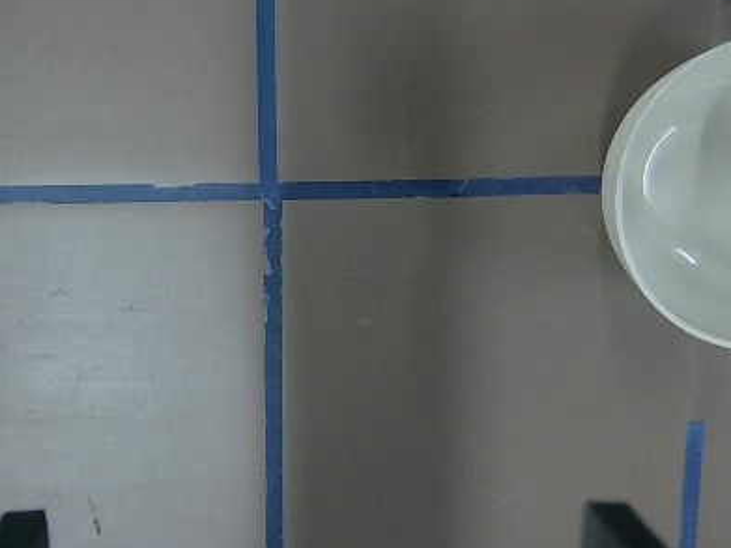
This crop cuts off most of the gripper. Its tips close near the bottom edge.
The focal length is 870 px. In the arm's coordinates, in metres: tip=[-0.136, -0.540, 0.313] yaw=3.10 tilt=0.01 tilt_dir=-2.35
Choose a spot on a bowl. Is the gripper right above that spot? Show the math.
Bowl: pixel (720, 158)
Spot straight below the gripper: (265, 256)
Offset right in the image ~ 0.244 m
Offset up in the image ~ 0.050 m
Image right, in the arm's axes = (cos(yaw), sin(yaw)) = (cos(3.10), sin(3.10)) = (-0.999, 0.042)
Image up, in the arm's axes = (-sin(yaw), cos(yaw)) = (-0.042, -0.999)
Move = offset right * image right + offset up * image up = 0.244 * (-0.999, 0.042) + 0.050 * (-0.042, -0.999) = (-0.246, -0.040) m
Target = tip + move = (-0.136, -0.540) + (-0.246, -0.040) = (-0.382, -0.580) m
Distance to move = sqrt((-0.246)**2 + (-0.040)**2) = 0.249 m
Lined up (within 0.02 m)? 0.249 >= 0.02, so no
